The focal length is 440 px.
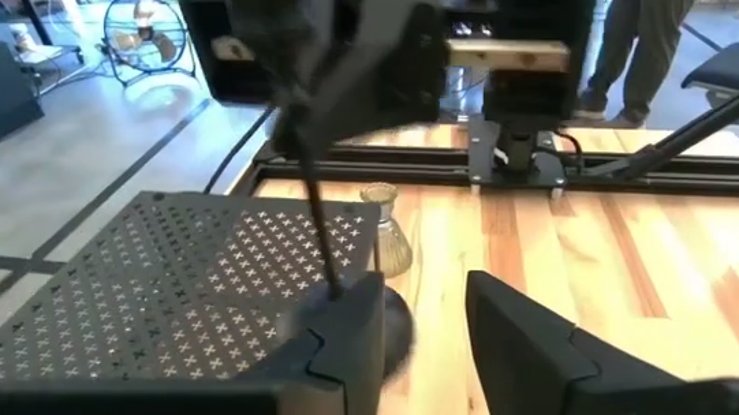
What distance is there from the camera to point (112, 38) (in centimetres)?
346.1

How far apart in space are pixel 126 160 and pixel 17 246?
735mm

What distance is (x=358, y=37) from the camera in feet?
0.604

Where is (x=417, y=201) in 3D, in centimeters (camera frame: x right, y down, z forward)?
(6.6, -0.8, 61.0)

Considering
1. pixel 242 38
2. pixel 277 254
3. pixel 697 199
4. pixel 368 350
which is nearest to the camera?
pixel 368 350

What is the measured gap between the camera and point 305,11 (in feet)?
0.454

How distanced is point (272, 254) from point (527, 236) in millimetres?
334

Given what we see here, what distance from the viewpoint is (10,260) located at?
6.178ft

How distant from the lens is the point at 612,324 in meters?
0.421

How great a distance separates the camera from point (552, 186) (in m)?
0.580

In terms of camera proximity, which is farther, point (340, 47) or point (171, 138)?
point (171, 138)

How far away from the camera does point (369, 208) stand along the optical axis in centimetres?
36.6

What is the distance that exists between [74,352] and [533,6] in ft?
1.025

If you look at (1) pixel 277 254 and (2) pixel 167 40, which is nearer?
(1) pixel 277 254

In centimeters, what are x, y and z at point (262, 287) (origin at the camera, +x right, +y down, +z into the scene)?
(-7.2, 5.4, 30.2)

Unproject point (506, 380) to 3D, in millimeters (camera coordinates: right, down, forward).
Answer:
(25, 31, 79)

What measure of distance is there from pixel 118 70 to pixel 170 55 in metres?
0.429

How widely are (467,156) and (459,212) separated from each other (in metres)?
0.118

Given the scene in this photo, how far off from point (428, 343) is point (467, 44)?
305 mm

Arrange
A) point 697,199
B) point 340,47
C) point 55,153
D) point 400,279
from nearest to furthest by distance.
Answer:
point 340,47, point 400,279, point 697,199, point 55,153

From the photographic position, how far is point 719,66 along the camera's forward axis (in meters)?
1.641

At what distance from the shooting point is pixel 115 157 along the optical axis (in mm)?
2568

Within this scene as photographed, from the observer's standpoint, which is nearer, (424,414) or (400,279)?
(424,414)
